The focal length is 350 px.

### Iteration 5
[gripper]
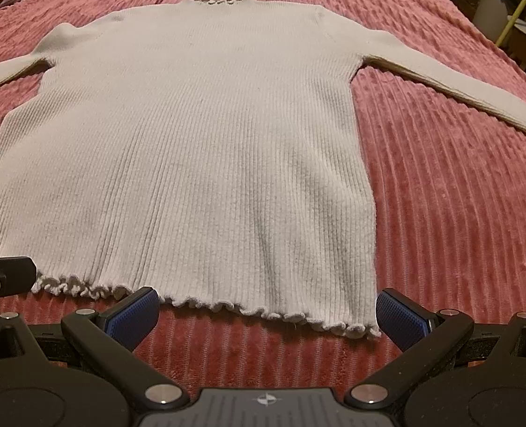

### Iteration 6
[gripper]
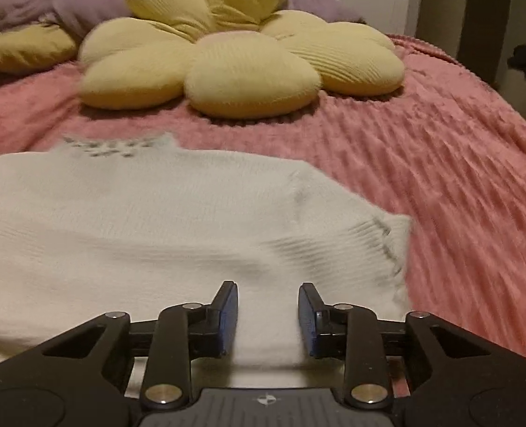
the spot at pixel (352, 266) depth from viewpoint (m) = 0.175
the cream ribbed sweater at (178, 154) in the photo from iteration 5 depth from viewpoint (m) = 0.292
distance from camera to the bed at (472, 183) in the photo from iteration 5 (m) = 0.280
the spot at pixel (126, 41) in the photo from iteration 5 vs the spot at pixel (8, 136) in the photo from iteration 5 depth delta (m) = 0.143
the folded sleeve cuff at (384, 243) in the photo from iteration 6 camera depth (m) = 0.180
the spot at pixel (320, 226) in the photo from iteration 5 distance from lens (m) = 0.248
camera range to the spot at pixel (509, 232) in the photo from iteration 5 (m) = 0.254
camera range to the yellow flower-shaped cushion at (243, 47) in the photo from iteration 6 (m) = 0.384
